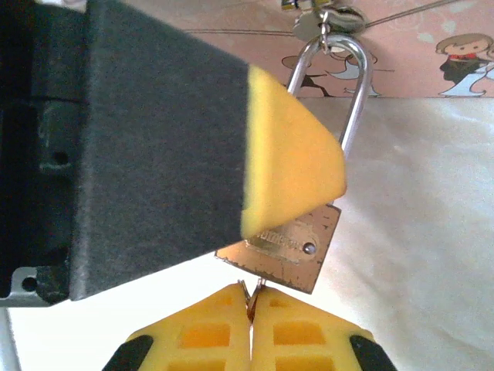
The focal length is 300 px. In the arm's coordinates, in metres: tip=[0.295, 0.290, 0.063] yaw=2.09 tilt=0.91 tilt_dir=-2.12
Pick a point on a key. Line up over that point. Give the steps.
Key: at (251, 309)
Spot straight below the gripper: (249, 303)
Error right in the picture: about 0.010 m
Error up in the picture: about 0.000 m
Picture right, in the arm's axes = (cos(yaw), sin(yaw)) = (cos(2.09), sin(2.09)) = (-0.496, 0.868)
Picture up, in the arm's axes = (-sin(yaw), cos(yaw)) = (-0.868, -0.496)
Move = error right * picture right + error up * picture up = 0.010 * (-0.496, 0.868) + 0.000 * (-0.868, -0.496) = (-0.005, 0.009) m
New position = tip + move = (0.295, 0.290) + (-0.005, 0.009) = (0.290, 0.299) m
Distance to move = sqrt((-0.005)^2 + 0.009^2) = 0.010 m
Lined up to begin with (within 0.02 m)? 0.010 < 0.02, so yes
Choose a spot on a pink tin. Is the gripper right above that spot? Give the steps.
Pink tin: at (409, 54)
Spot straight below the gripper: (249, 303)
Error right in the picture: about 0.056 m
Error up in the picture: about 0.080 m
Picture right, in the arm's axes = (cos(yaw), sin(yaw)) = (cos(2.09), sin(2.09)) = (-0.496, 0.868)
Picture up, in the arm's axes = (-sin(yaw), cos(yaw)) = (-0.868, -0.496)
Move = error right * picture right + error up * picture up = 0.056 * (-0.496, 0.868) + 0.080 * (-0.868, -0.496) = (-0.097, 0.009) m
New position = tip + move = (0.295, 0.290) + (-0.097, 0.009) = (0.198, 0.299) m
Distance to move = sqrt((-0.097)^2 + 0.009^2) = 0.097 m
Lined up (within 0.02 m)? 0.097 >= 0.02, so no
